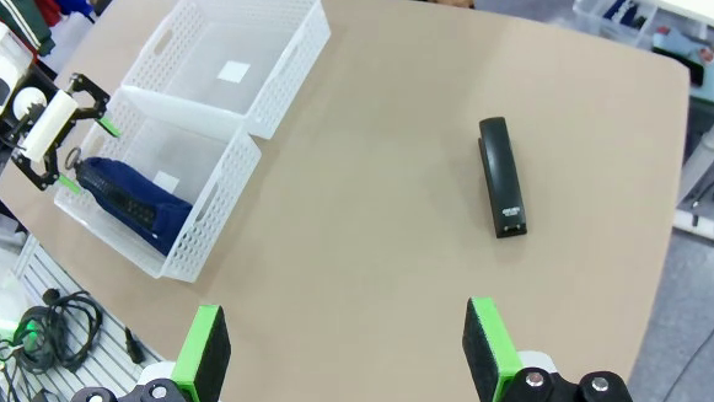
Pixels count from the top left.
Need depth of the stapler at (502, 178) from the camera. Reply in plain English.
Its depth is about 41.9 cm.
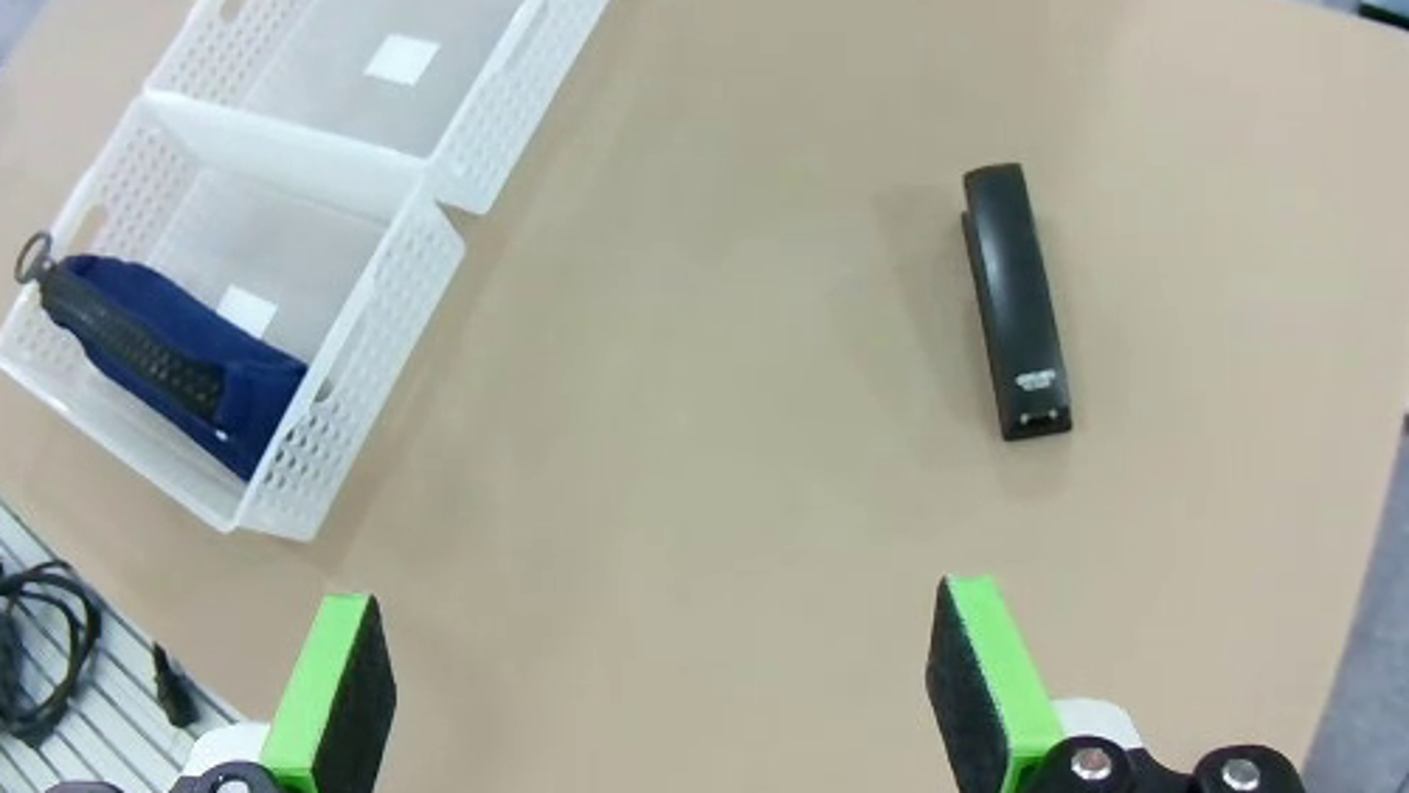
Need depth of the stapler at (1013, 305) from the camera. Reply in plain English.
Its depth is about 42.1 cm.
